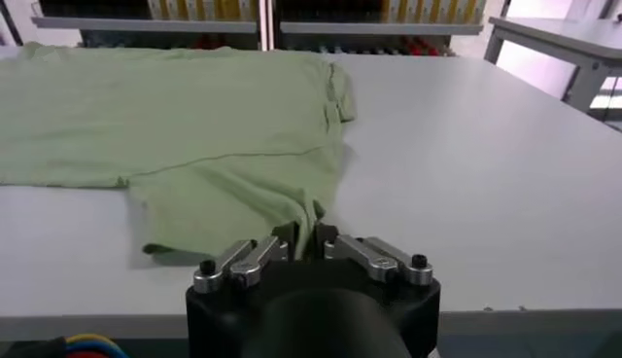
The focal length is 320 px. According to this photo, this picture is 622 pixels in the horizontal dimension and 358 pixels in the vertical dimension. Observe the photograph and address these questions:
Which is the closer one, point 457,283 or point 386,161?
point 457,283

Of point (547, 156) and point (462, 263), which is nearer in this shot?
point (462, 263)

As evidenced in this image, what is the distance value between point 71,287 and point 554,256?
0.319 m

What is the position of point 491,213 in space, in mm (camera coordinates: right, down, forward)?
(146, 25, 264)

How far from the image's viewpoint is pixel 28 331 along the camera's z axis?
18.2cm

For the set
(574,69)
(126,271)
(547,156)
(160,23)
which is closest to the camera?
(126,271)

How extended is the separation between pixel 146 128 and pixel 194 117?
5.5 centimetres

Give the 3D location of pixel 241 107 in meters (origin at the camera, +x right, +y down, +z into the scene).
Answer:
(-0.092, -0.094, 0.404)

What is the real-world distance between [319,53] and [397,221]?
49.3 cm

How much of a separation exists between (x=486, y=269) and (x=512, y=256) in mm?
27

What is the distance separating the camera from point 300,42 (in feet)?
5.321

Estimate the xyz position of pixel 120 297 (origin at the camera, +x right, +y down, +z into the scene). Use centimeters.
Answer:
(-11.4, 6.7, 18.9)

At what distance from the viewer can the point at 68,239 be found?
22.5 centimetres

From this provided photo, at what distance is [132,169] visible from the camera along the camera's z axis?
29.0 centimetres

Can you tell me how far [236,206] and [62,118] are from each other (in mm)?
274

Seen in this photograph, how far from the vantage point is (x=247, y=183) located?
266 mm

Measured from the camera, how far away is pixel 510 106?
46.1cm

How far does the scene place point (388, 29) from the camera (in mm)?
1380

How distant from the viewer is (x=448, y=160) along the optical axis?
342 millimetres

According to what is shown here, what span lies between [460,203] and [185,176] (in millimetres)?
236

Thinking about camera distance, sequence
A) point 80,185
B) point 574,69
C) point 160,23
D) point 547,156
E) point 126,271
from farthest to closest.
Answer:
1. point 574,69
2. point 160,23
3. point 547,156
4. point 80,185
5. point 126,271

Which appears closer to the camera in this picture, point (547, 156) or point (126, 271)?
point (126, 271)

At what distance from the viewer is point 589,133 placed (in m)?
0.393
